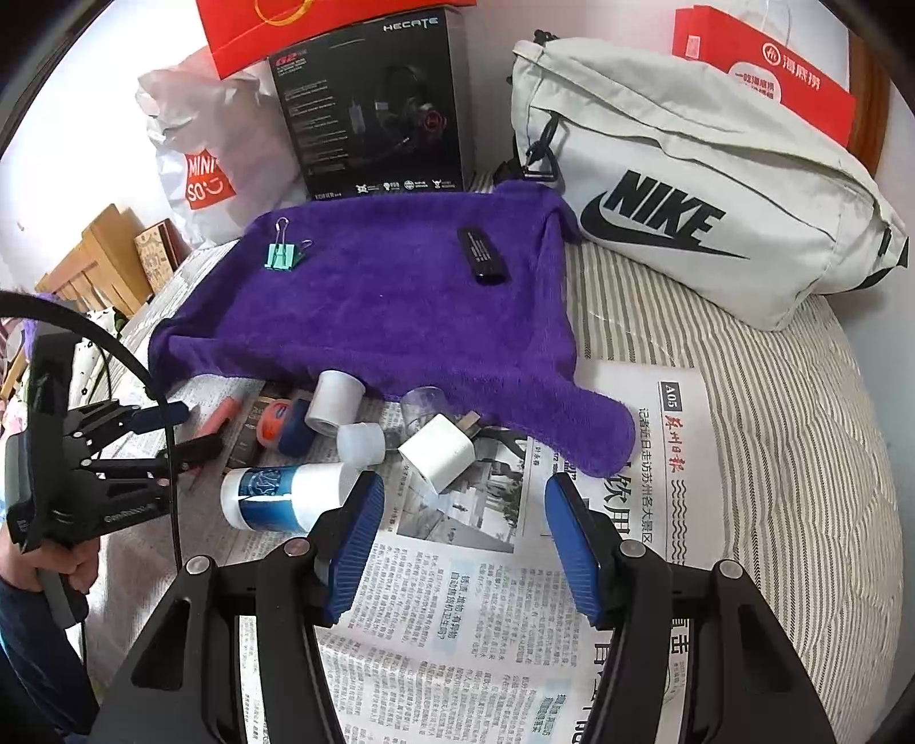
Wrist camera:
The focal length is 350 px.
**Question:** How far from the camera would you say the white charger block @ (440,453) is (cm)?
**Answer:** I'd estimate 16.5 centimetres.

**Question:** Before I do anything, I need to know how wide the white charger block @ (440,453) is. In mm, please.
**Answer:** It's about 29 millimetres across.

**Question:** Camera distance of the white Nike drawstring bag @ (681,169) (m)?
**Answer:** It's 0.183 metres away.

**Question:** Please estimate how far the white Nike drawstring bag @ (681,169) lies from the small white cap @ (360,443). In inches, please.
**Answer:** Close to 11.2 inches.

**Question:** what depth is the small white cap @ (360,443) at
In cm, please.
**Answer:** It's 17.6 centimetres away.

